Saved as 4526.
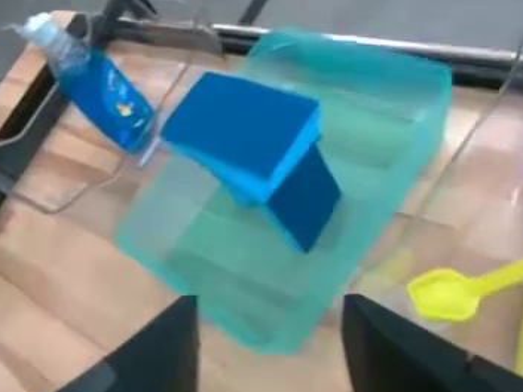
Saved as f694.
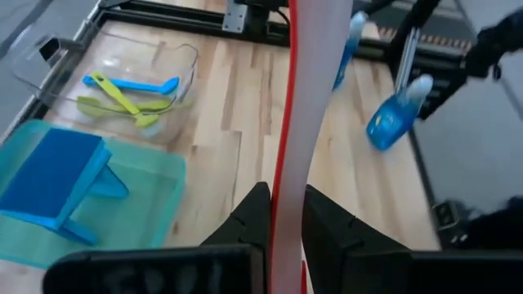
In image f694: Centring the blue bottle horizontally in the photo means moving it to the left.
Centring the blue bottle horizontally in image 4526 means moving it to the right.
